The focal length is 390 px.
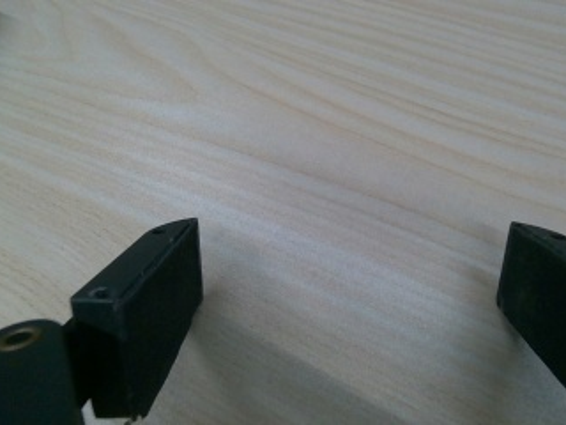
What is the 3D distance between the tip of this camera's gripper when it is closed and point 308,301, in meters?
0.022

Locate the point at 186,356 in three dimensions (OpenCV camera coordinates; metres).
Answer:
(-0.024, 0.036, 0.098)

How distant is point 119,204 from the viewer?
12.1 cm

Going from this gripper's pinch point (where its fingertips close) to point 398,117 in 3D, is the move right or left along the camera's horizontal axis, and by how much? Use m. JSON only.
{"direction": "right", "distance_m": 0.023}

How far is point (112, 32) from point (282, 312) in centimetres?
13.6

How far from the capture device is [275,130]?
13.1 cm

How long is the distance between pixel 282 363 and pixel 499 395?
53 millimetres

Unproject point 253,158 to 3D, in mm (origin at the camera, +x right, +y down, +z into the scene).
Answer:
(-9, -18, 126)

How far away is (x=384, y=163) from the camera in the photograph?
122 mm

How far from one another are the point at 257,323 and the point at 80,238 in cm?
5.8

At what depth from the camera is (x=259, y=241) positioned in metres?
0.112

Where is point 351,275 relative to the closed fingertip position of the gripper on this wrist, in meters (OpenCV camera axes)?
(0.001, 0.011, -0.007)

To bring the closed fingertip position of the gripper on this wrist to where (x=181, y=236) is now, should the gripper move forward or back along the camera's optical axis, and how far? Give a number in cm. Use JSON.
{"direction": "back", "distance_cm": 3.0}

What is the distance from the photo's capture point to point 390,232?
0.361 ft

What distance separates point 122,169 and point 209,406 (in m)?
0.077

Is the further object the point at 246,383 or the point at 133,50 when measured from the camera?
the point at 133,50

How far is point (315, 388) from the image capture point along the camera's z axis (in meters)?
0.092

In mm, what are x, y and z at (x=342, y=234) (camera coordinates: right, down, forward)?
(17, 6, 111)

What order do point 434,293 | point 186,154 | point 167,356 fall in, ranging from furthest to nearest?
point 186,154 > point 434,293 > point 167,356

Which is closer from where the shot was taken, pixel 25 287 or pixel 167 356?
pixel 167 356

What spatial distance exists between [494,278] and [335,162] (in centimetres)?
5.8

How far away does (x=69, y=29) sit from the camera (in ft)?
0.539

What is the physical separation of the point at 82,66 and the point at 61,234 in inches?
2.87

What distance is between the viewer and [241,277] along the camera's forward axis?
0.350ft

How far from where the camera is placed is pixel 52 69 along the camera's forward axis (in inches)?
6.00

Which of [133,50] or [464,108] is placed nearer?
[464,108]

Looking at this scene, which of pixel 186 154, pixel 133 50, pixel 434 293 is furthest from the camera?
pixel 133 50
